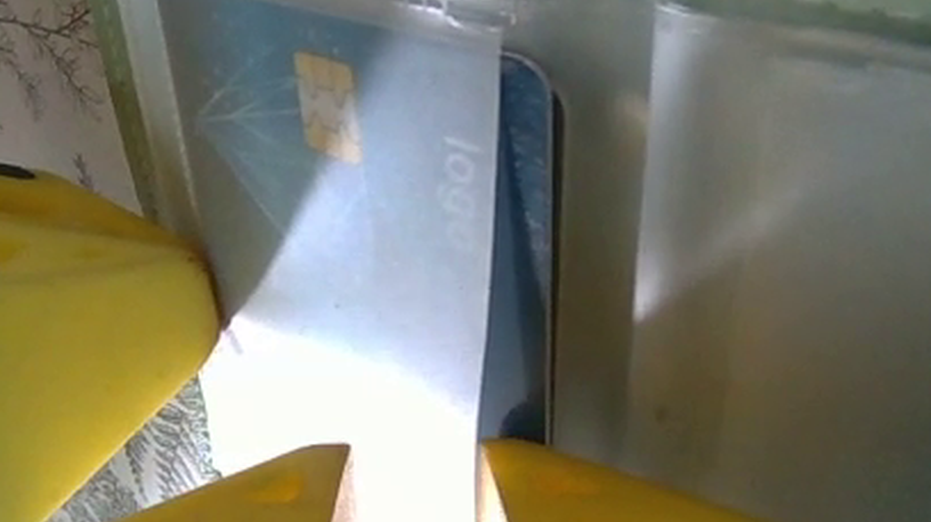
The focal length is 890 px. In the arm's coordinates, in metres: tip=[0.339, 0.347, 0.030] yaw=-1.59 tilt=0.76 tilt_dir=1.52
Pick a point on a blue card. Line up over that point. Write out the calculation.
Blue card: at (354, 213)
Spot straight below the gripper: (464, 443)
Gap right in the picture ≈ -0.014 m
Gap up in the picture ≈ 0.025 m
Picture right, in the arm's axes = (cos(yaw), sin(yaw)) = (cos(-1.59), sin(-1.59)) = (-0.019, -1.000)
Picture up, in the arm's axes = (-sin(yaw), cos(yaw)) = (1.000, -0.019)
Move = gap right × picture right + gap up × picture up = -0.014 × (-0.019, -1.000) + 0.025 × (1.000, -0.019) = (0.025, 0.014) m
New position = tip + move = (0.339, 0.347) + (0.025, 0.014) = (0.364, 0.361) m
Length of the move = √(0.025² + 0.014²) = 0.029 m
Lined up to begin with (within 0.02 m)? 0.029 ≥ 0.02, so no
